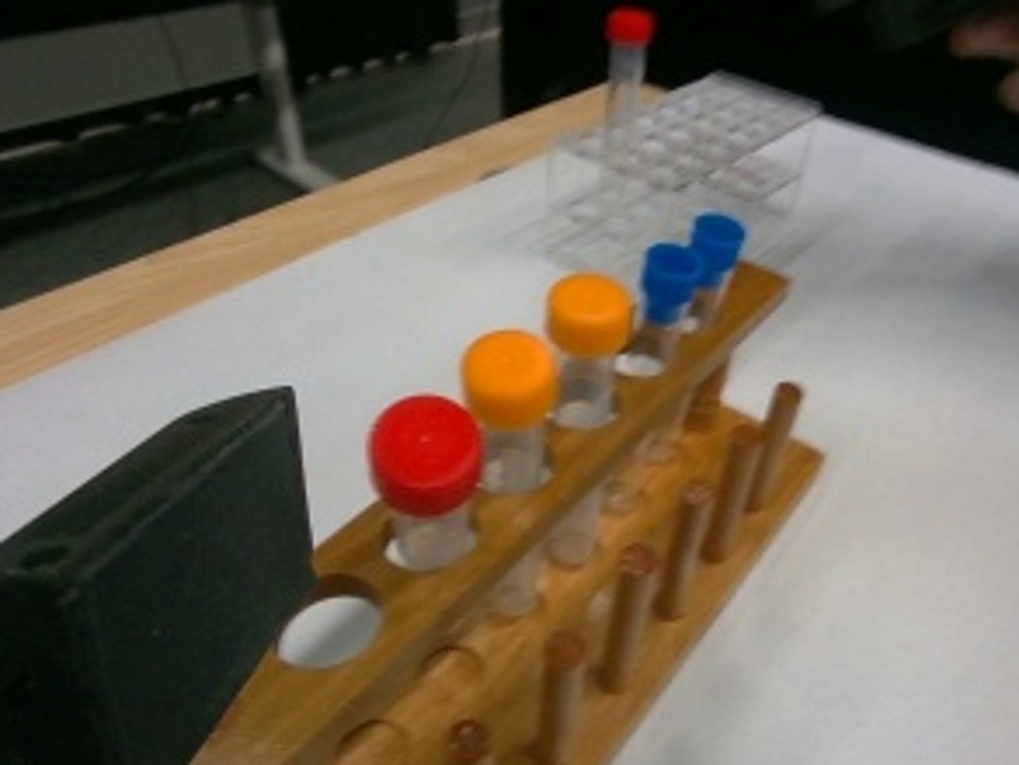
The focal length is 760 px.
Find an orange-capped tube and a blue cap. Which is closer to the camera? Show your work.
Orange-capped tube: pixel (512, 377), depth ≈ 16.2 cm
Blue cap: pixel (669, 269), depth ≈ 21.3 cm
Comparison: 16.2 < 21.3
Answer: orange-capped tube
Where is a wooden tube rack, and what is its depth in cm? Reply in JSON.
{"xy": [332, 735], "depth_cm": 14.6}
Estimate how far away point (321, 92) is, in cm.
229.0
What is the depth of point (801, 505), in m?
0.307
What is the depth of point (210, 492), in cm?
7.1
